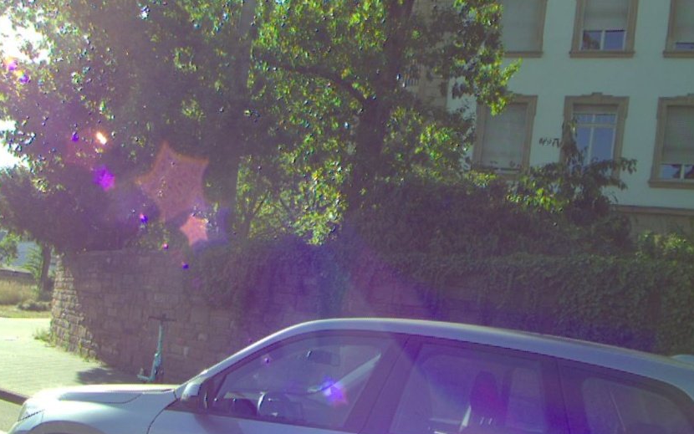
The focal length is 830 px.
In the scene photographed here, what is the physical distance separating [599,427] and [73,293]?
59.8 feet

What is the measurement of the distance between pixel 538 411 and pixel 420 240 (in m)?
8.52

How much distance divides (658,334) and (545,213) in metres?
4.18

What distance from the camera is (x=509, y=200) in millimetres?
12328

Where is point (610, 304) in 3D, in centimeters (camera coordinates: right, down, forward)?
(295, 99, 985)

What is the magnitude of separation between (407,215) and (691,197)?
21123 millimetres

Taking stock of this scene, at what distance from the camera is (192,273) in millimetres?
14289

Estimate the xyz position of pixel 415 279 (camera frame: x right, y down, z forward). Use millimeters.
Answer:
(894, 833, 11428)

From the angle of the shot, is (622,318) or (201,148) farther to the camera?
(201,148)

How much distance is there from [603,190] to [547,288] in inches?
170

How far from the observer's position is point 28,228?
19923mm

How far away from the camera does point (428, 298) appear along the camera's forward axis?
11184 millimetres

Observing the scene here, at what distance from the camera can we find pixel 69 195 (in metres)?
20.7

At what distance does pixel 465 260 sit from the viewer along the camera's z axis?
36.3ft

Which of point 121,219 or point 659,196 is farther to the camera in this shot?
point 659,196

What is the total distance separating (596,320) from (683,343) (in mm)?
909

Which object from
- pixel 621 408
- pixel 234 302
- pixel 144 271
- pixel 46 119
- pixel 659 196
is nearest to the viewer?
pixel 621 408

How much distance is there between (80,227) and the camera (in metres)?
19.3

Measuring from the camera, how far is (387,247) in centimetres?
1192

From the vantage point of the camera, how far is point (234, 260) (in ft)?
44.4

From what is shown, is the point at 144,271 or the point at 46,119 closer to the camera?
the point at 144,271

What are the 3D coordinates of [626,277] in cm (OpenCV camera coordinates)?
(311, 68, 987)

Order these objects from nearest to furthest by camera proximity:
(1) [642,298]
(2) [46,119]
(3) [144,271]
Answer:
1. (1) [642,298]
2. (3) [144,271]
3. (2) [46,119]
